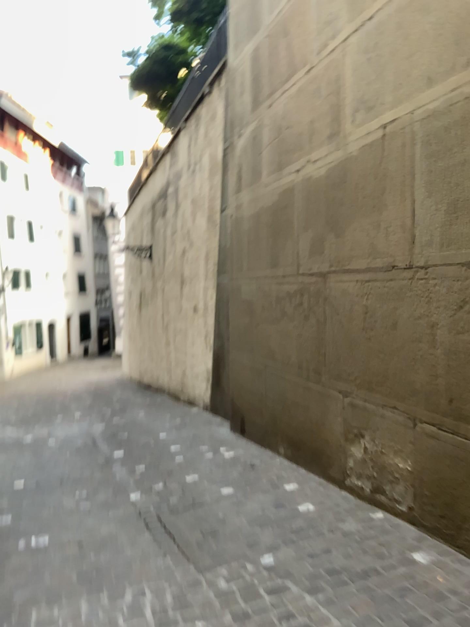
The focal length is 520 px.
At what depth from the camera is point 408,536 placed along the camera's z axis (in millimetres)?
2877

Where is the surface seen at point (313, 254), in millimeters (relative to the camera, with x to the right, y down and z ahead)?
(614, -401, 4055)

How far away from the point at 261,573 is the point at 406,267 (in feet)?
5.99

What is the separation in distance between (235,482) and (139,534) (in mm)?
1041

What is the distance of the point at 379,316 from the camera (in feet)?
10.8

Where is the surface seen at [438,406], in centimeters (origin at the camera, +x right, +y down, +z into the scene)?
(110, 54, 283)

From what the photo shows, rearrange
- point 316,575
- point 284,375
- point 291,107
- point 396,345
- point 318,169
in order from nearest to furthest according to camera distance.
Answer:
point 316,575, point 396,345, point 318,169, point 291,107, point 284,375

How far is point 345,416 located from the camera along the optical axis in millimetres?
3750

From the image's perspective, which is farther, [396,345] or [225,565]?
[396,345]

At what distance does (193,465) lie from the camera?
188 inches

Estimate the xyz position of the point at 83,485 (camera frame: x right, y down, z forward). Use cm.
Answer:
(-128, 152, 447)

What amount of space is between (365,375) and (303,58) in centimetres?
251

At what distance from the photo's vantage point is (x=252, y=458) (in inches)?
191

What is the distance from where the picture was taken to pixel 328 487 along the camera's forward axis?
3875 millimetres

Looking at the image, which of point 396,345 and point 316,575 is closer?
point 316,575

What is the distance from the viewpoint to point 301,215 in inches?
166

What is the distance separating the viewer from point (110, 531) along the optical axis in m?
3.39

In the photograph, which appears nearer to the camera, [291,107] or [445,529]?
[445,529]

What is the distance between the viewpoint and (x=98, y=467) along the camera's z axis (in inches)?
196

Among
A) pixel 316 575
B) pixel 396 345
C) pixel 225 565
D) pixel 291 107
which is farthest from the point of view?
pixel 291 107

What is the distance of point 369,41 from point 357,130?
0.52 m

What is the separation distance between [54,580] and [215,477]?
5.85ft

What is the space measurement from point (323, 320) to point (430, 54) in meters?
1.92
